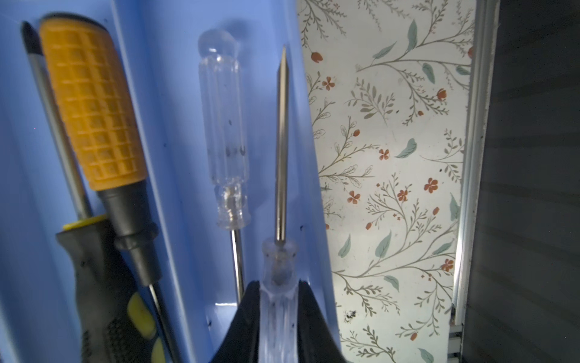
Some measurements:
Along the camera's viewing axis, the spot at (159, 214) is 8.6 centimeters out.
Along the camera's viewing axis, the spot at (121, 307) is 8.1 centimeters out.
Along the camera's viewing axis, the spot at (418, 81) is 21.8 centimeters out.
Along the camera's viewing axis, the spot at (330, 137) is 21.2 centimeters out.
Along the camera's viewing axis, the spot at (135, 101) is 7.7 centimeters out.
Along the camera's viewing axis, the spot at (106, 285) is 8.0 centimeters out.
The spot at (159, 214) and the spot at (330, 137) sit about 17.2 centimeters from each other.
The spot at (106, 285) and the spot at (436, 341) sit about 35.4 centimeters from each other.
